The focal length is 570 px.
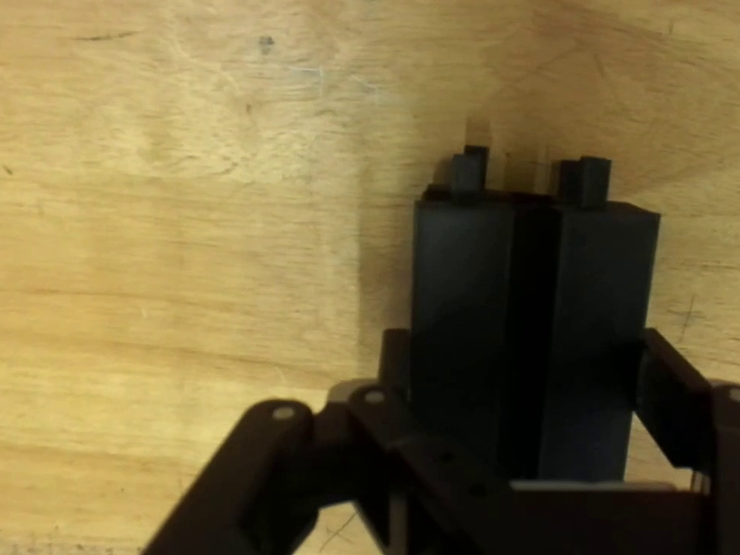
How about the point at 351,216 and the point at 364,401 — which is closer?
the point at 364,401

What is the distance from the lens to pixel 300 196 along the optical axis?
197mm

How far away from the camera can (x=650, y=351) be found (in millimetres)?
145

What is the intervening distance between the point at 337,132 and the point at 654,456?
0.558ft

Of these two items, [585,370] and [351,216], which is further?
[351,216]

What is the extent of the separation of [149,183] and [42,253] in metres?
0.050

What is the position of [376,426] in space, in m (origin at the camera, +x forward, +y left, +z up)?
(0.109, -0.001, -0.029)

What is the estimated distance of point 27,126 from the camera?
0.662 ft

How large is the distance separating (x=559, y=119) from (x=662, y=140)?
0.035 metres

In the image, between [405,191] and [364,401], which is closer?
[364,401]

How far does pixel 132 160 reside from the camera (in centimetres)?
20.1

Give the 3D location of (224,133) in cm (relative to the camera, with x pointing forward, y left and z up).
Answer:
(19.5, 4.8, 4.8)

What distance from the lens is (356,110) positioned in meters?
0.187

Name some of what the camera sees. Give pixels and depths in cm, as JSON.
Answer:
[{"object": "grooved black bar", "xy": [575, 324], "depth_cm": 14.9}]

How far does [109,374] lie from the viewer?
22.6cm

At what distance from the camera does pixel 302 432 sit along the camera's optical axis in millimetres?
113

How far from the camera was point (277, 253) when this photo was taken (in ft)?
0.671

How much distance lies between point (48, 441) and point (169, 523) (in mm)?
182
